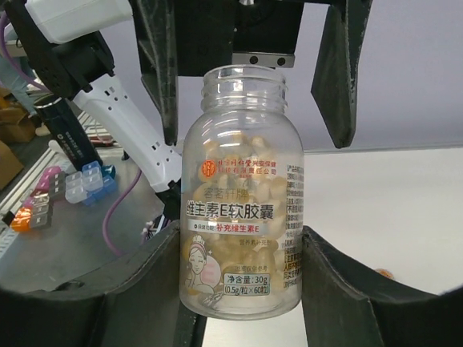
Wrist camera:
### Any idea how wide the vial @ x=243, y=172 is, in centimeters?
4.6 centimeters

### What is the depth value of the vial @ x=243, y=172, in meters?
0.109 meters

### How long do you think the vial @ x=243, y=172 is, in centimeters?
9.1 centimeters

